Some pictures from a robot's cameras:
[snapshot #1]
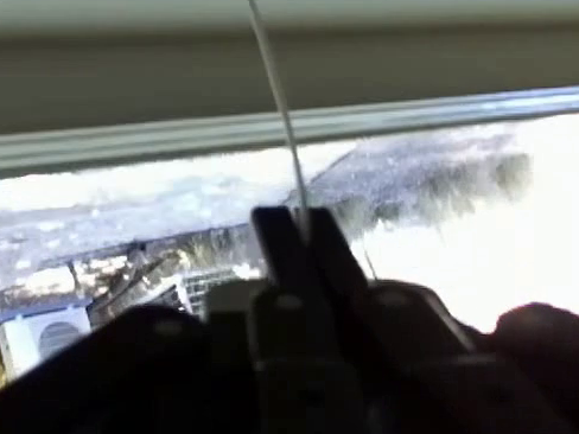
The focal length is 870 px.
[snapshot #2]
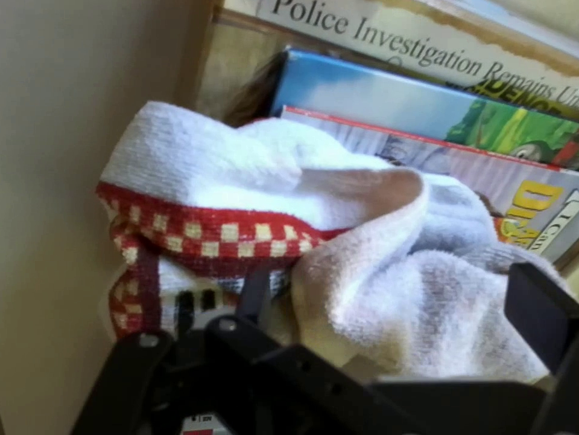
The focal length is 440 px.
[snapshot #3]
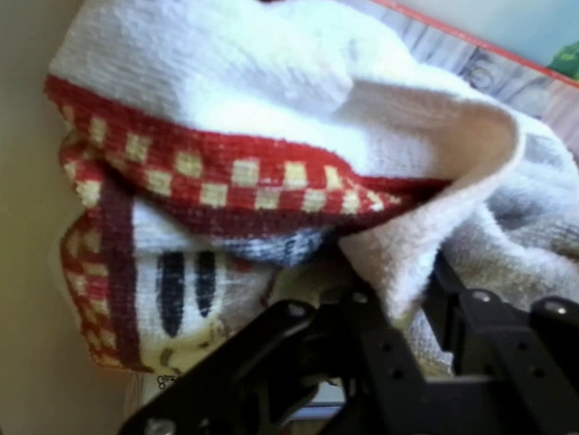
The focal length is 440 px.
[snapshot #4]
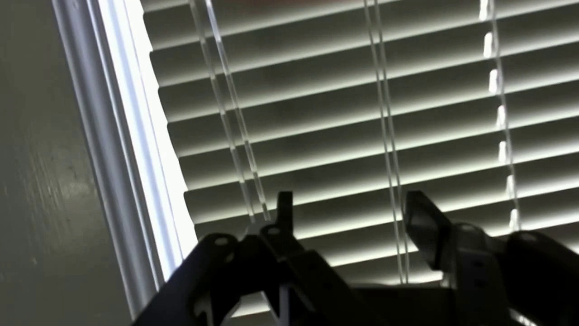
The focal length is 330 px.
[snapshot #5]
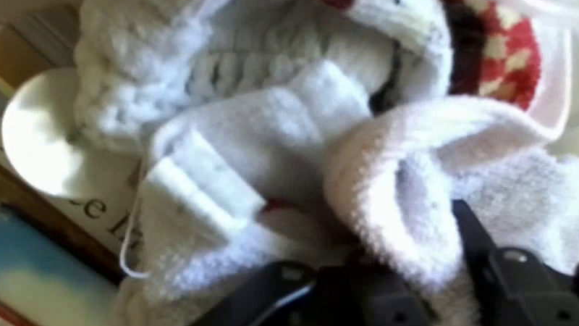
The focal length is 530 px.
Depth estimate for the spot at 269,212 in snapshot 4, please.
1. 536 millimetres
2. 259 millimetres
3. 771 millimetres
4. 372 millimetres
2
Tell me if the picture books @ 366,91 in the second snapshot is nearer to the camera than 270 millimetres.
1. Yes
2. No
1
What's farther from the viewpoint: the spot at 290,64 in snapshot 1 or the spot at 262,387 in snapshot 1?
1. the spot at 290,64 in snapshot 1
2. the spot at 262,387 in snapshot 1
1
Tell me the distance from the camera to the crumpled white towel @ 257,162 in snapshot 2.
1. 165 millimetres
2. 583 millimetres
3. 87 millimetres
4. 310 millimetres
1
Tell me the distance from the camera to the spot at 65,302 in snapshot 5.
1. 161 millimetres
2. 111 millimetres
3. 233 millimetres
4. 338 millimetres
1
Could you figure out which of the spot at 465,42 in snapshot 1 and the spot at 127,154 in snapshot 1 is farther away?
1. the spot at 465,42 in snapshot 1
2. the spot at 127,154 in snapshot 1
1
